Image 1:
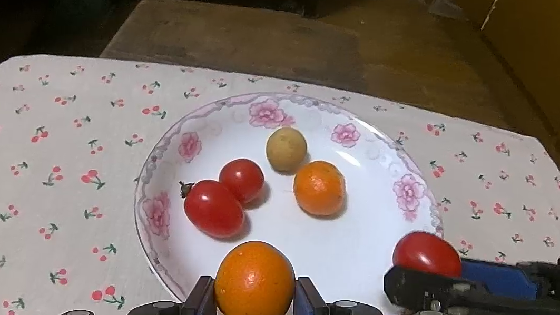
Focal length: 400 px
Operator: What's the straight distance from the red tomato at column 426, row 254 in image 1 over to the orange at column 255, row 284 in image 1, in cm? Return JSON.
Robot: {"result_cm": 8.7}
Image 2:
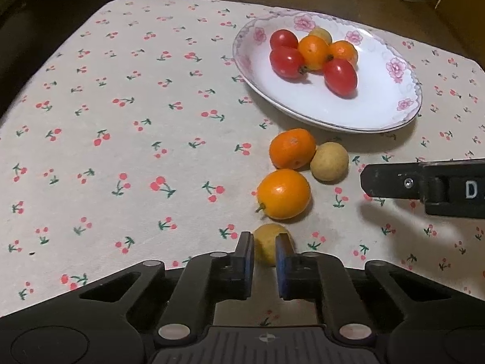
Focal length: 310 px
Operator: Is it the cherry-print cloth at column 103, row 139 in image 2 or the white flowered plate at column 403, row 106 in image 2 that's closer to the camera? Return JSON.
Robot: {"result": "cherry-print cloth"}
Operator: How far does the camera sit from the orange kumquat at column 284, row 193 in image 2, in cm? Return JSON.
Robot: {"result_cm": 19.4}
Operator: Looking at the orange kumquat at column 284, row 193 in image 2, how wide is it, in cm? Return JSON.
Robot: {"result_cm": 3.5}
